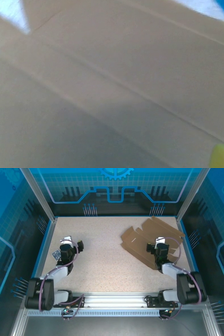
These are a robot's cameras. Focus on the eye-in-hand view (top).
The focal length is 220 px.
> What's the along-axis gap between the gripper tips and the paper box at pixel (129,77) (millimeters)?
169 millimeters.
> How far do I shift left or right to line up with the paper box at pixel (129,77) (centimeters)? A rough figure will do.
4 centimeters to the right.
